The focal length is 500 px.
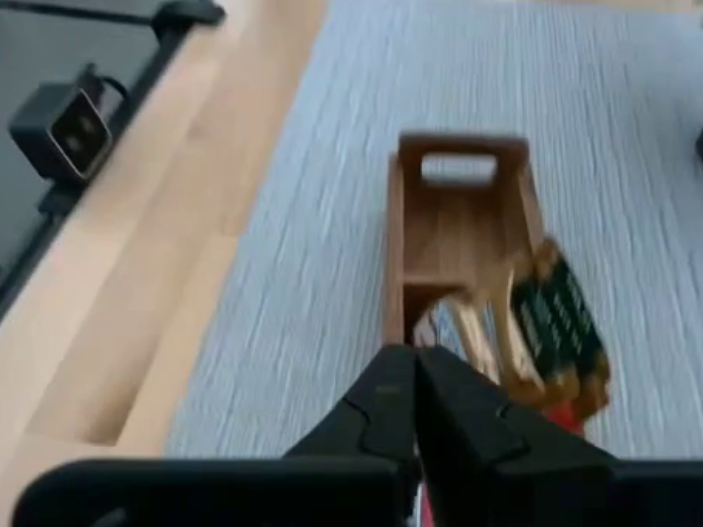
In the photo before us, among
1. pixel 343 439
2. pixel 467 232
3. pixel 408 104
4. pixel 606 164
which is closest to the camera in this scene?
pixel 343 439

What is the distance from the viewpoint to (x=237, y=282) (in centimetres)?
29.2

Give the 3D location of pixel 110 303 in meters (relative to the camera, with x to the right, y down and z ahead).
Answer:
(-0.137, 0.023, 0.286)

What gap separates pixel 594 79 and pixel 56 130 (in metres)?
0.385

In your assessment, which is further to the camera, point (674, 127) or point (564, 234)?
point (674, 127)

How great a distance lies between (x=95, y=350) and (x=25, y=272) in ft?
0.245

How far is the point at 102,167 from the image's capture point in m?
0.346

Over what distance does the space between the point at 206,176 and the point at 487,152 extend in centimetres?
18.6

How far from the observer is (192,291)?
0.950ft

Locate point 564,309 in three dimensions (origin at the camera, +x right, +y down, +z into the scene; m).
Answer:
(0.082, 0.018, 0.190)

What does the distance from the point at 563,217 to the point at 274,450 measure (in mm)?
220

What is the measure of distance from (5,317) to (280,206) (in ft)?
0.551

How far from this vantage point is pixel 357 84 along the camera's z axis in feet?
1.288

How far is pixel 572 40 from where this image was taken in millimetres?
421

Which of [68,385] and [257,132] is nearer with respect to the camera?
[68,385]

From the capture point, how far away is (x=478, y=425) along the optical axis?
0.217 feet

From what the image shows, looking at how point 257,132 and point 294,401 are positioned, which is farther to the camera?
point 257,132

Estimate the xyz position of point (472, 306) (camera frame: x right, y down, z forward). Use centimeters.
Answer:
(4.6, 1.7, 19.2)

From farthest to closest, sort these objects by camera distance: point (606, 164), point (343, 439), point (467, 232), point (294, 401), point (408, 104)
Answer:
point (408, 104) > point (606, 164) > point (467, 232) > point (294, 401) > point (343, 439)

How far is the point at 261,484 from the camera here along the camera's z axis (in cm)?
3.5

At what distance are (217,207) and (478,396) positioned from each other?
276 millimetres

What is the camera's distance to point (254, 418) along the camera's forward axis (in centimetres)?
24.7

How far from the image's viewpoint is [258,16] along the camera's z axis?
45.1 centimetres
